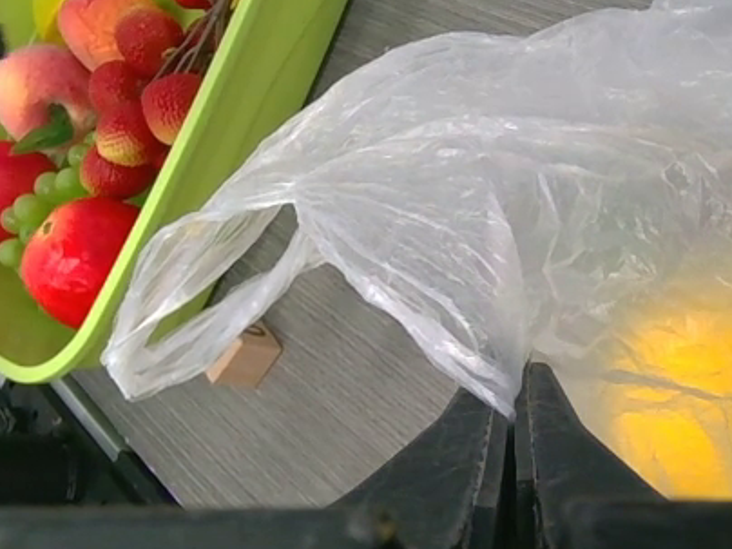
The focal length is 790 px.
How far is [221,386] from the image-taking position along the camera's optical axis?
47.9 centimetres

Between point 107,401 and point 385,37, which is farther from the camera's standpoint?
point 107,401

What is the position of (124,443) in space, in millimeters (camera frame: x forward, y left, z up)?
(525, 146, -105)

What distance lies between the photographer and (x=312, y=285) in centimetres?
45.0

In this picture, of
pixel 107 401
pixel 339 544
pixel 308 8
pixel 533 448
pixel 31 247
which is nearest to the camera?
pixel 339 544

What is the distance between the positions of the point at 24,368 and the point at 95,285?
56 mm

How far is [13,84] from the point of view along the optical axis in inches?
22.32

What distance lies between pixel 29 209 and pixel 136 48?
133 mm

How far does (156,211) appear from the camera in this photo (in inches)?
16.49

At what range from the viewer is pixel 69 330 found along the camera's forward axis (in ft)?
1.737

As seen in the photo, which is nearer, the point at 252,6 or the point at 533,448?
the point at 533,448

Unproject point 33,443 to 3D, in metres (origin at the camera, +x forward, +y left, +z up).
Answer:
(0.518, 0.196, -0.102)

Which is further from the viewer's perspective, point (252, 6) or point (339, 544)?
point (252, 6)

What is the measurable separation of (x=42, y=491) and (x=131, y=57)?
0.259 m

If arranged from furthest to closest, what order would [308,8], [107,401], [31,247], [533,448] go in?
1. [107,401]
2. [31,247]
3. [308,8]
4. [533,448]

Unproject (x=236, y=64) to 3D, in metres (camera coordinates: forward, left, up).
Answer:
(0.422, 0.063, 0.107)

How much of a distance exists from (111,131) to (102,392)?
0.176 m

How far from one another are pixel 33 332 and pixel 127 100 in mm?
155

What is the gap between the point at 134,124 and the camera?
469 millimetres

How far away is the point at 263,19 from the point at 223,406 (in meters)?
0.216

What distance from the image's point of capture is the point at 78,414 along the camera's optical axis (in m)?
0.557

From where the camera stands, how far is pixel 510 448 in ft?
0.334

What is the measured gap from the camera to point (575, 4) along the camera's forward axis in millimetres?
379
